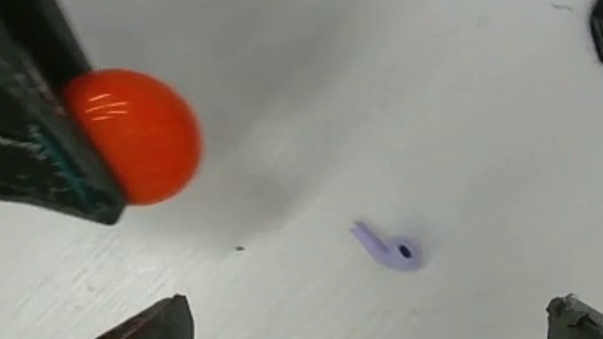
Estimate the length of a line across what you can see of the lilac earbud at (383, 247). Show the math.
Actual span ≈ 3.0 cm
Edges: (356, 237), (420, 262)
Apparent span = sqrt((420 - 356)^2 + (262 - 237)^2) = 69 px
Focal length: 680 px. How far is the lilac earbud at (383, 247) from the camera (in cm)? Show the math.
Depth = focal length * actual span / apparent span = 680 * 3.0 / 69 = 29.6 cm
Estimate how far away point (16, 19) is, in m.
0.203
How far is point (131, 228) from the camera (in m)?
0.298
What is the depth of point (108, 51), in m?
0.302
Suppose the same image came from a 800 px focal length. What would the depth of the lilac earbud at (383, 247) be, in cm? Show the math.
Depth = focal length * actual span / apparent span = 800 * 3.0 / 69 = 34.8 cm
